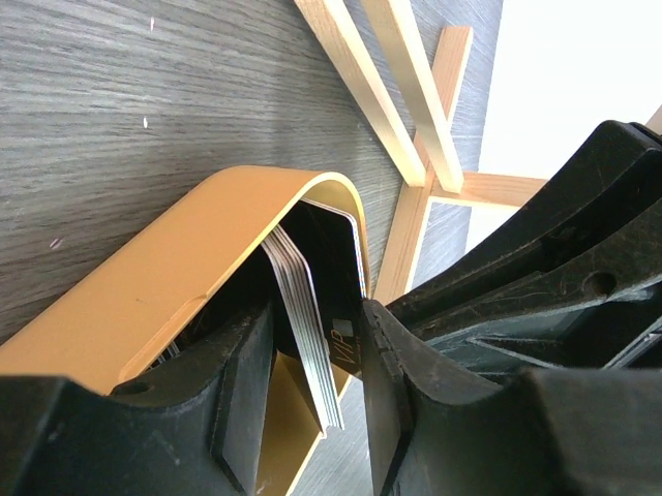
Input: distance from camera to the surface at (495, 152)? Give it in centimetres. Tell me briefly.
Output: 64.7 centimetres.
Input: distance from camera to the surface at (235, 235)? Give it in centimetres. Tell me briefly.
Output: 11.4 centimetres.
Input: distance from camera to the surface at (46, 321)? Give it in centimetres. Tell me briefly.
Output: 10.2 centimetres.
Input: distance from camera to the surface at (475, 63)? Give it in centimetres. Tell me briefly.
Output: 50.5 centimetres.
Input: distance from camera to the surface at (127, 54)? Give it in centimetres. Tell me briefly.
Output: 11.9 centimetres.
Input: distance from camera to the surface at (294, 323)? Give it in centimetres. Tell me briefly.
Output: 14.1 centimetres.
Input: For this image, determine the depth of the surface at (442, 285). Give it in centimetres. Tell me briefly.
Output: The depth is 16.7 centimetres.
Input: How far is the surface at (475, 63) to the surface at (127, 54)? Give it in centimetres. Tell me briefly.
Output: Best guess: 47.0 centimetres.
